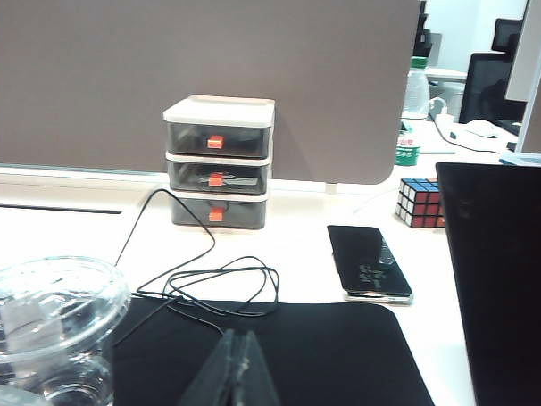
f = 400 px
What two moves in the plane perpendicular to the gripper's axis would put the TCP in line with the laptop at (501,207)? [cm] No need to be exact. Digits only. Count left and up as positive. -19, -11
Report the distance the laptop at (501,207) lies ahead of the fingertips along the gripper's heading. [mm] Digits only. 228
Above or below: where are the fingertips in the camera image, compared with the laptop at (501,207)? below
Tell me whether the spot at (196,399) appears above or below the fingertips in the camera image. below
